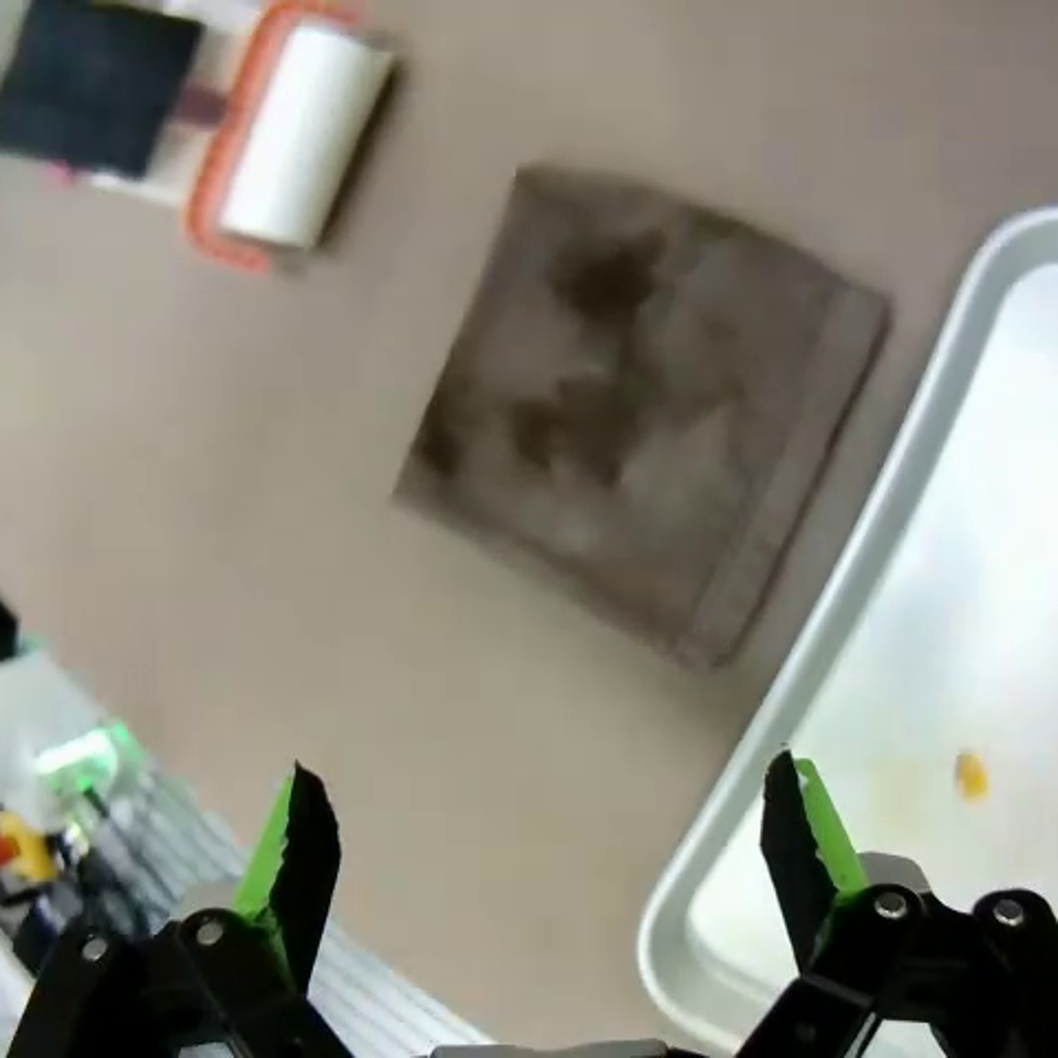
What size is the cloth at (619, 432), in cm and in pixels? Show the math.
Actual size: about 15.7 cm
Endpoints: (555, 571), (720, 215)
Apparent size = sqrt((720 - 555)^2 + (571 - 215)^2) = 392 px
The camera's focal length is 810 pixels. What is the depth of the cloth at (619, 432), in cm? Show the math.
Distance from the camera = focal length * actual size / apparent size = 810 * 15.7 / 392 = 32.4 cm
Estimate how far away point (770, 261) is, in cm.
28.2
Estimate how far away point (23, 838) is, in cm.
73.6
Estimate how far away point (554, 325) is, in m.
0.323
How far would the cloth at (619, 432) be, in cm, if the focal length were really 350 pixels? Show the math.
Distance from the camera = focal length * actual size / apparent size = 350 * 15.7 / 392 = 14.0 cm
